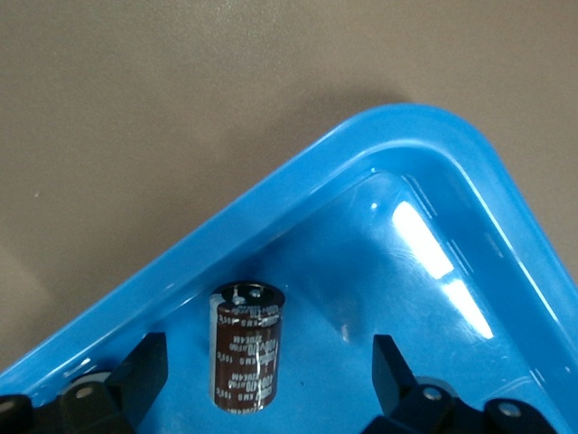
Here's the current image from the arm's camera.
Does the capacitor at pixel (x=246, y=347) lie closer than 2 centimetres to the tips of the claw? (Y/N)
N.
